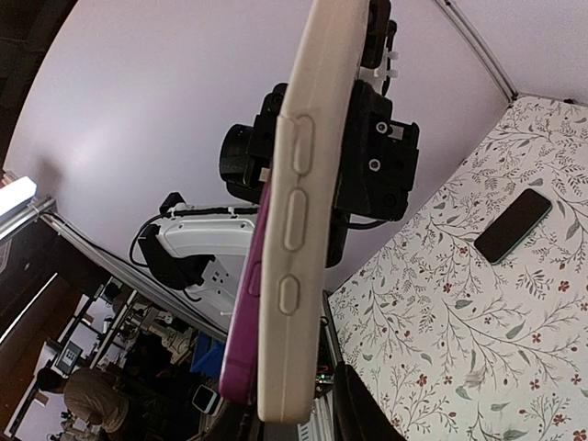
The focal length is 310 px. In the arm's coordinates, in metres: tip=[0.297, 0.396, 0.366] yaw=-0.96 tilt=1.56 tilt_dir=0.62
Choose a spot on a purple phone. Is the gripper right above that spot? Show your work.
Purple phone: at (240, 363)
Going straight down, the gripper lands: below the picture
Error right in the picture ≈ 0.012 m
Error up in the picture ≈ -0.016 m, after correcting for the viewing angle (in raw pixels, the point is above the landing spot)
Picture right, in the arm's axes = (cos(yaw), sin(yaw)) = (cos(-0.96), sin(-0.96)) = (0.574, -0.819)
Picture up, in the arm's axes = (-sin(yaw), cos(yaw)) = (0.819, 0.574)
Move = error right · picture right + error up · picture up = 0.012 · (0.574, -0.819) + (-0.016) · (0.819, 0.574) = (-0.006, -0.019) m
Goal = tip + move = (0.297, 0.396) + (-0.006, -0.019) = (0.291, 0.377) m
Length of the move = √((-0.006)² + (-0.019)²) = 0.01992 m
Lined up (within 0.02 m)? 0.01992 < 0.02, so yes
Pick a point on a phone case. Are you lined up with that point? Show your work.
Phone case: at (313, 114)
Going straight down, the gripper lands: below the picture
Error right in the picture ≈ 0.062 m
Error up in the picture ≈ -0.001 m
Picture right, in the arm's axes = (cos(yaw), sin(yaw)) = (cos(-0.96), sin(-0.96)) = (0.574, -0.819)
Picture up, in the arm's axes = (-sin(yaw), cos(yaw)) = (0.819, 0.574)
Move = error right · picture right + error up · picture up = 0.062 · (0.574, -0.819) + (-0.001) · (0.819, 0.574) = (0.035, -0.051) m
Goal = tip + move = (0.297, 0.396) + (0.035, -0.051) = (0.332, 0.345) m
Length of the move = √(0.035² + (-0.051)²) = 0.062 m
Lined up (within 0.02 m)? 0.062 ≥ 0.02, so no
